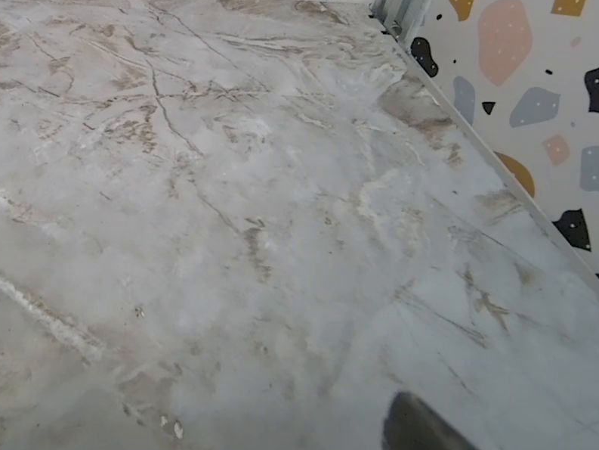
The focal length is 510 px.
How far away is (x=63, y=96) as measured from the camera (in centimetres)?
28.8

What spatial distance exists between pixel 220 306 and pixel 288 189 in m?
0.086

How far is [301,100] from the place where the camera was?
0.356 m

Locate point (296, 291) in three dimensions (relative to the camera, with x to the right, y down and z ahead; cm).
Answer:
(-0.4, 2.7, 25.1)

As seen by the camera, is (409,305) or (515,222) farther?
(515,222)

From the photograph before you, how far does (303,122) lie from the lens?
34.0 centimetres

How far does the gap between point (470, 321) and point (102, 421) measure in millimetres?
169

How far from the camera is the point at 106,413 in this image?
18.7cm

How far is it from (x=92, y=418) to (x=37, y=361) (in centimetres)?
3.0

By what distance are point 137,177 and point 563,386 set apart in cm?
20.2

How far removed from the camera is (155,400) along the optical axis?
0.197 metres

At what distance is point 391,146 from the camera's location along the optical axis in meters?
0.349

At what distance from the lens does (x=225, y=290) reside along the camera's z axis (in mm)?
238

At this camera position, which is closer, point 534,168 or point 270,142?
point 270,142

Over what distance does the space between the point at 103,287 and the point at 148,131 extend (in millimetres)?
107

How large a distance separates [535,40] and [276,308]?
30.3 cm

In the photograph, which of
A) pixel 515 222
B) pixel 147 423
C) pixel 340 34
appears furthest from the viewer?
pixel 340 34

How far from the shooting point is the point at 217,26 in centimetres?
39.9

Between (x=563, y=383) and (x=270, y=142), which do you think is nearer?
(x=563, y=383)

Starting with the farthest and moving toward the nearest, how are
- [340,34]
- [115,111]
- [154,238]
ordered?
[340,34] → [115,111] → [154,238]

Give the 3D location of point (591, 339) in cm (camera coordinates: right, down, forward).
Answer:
(12.1, 4.3, 29.0)

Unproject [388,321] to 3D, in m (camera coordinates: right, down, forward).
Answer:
(0.035, 0.038, 0.258)

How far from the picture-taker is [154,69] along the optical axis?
0.335 meters
